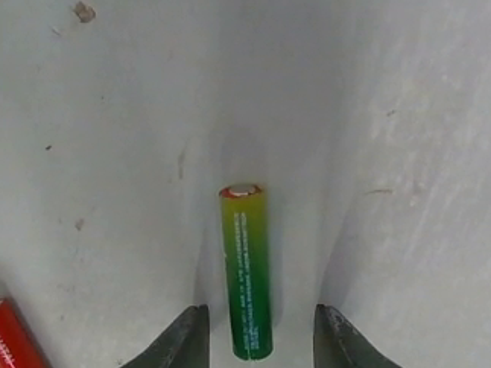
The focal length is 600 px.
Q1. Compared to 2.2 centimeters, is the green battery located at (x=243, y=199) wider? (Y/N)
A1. N

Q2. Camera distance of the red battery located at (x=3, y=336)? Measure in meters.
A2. 0.147 meters

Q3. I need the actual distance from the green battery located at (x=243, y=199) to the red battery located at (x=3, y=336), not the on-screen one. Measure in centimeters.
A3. 7.0 centimeters

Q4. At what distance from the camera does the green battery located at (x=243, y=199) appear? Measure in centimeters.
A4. 13.3 centimeters

